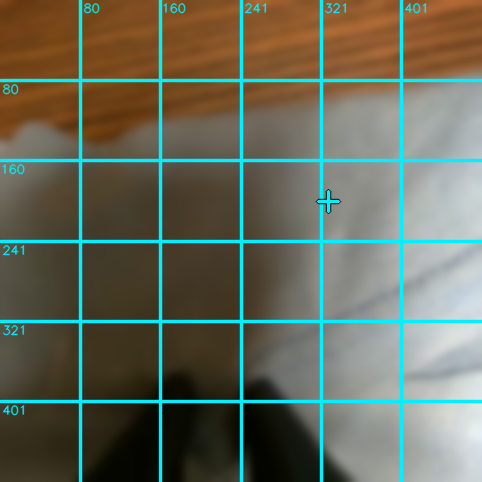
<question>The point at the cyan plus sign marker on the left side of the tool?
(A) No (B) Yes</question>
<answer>A</answer>
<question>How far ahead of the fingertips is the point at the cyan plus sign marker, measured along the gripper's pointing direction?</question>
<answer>1.5 cm</answer>
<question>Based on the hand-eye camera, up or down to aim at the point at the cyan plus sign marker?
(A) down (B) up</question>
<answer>B</answer>
